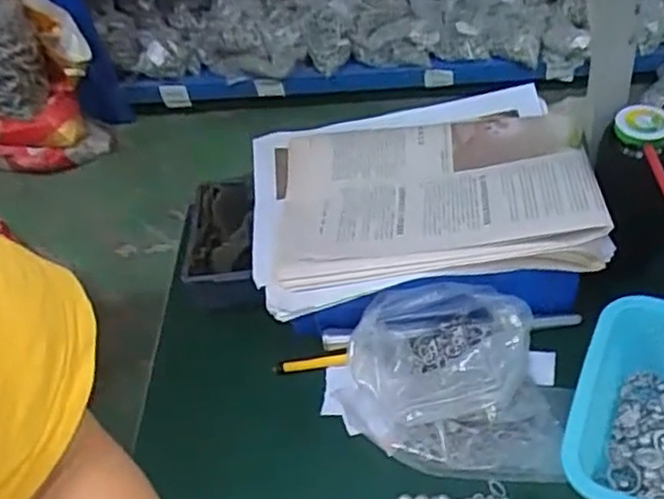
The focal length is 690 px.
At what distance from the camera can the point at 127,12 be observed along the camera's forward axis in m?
2.707

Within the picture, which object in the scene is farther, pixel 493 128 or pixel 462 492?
pixel 493 128

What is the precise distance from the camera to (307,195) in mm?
670

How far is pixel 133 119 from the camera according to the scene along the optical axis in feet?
8.839

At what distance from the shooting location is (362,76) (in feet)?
7.735

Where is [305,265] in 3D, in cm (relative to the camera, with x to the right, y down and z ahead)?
(-2.0, 1.4, 59.4)

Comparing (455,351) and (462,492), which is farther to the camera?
(455,351)

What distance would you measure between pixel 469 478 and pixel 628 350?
17.6 centimetres

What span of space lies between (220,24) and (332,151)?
2128mm

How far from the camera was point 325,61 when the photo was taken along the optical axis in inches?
94.77

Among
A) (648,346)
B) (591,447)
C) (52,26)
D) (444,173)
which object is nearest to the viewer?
(591,447)

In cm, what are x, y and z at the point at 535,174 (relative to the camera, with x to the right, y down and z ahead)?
(18.2, -6.8, 60.2)

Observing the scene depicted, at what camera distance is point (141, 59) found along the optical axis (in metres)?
2.653

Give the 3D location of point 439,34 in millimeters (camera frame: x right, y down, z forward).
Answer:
(332, -656, 2122)

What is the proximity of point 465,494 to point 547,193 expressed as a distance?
0.858 ft

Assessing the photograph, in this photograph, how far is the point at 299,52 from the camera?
2493 mm

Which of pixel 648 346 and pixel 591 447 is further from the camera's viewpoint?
pixel 648 346

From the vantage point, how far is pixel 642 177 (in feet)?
1.869

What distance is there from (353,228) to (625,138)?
245 millimetres

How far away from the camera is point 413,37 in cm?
220.0

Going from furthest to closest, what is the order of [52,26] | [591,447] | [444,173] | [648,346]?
[52,26]
[444,173]
[648,346]
[591,447]

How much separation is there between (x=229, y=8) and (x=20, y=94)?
2.568 feet

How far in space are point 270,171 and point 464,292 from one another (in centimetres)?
25.0
